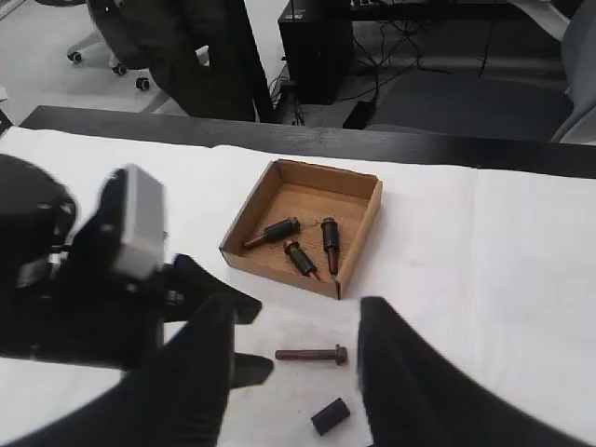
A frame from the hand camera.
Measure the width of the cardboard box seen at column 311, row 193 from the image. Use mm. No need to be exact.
Around 157 millimeters
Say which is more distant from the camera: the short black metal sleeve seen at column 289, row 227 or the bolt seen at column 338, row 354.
The short black metal sleeve
